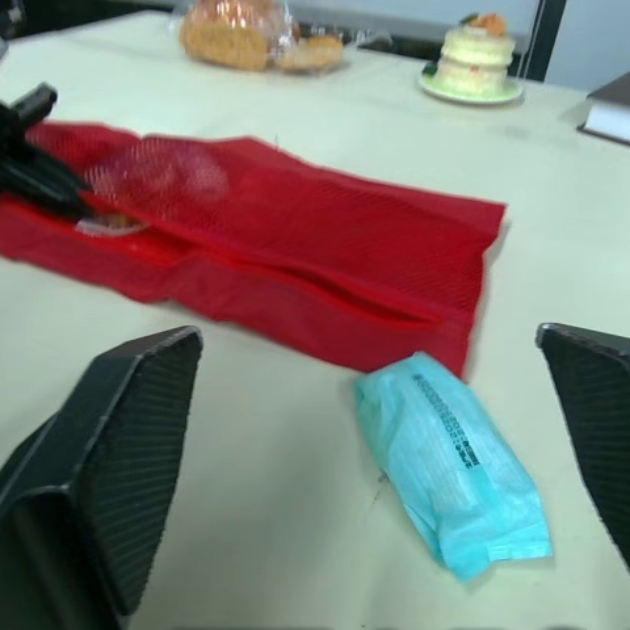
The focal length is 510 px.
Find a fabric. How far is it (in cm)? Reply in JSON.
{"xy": [469, 498], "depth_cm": 18.3}
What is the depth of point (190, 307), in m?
0.281
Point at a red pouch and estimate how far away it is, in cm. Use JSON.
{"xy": [356, 272], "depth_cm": 30.4}
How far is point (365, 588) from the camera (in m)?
0.172
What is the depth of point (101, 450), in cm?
6.2
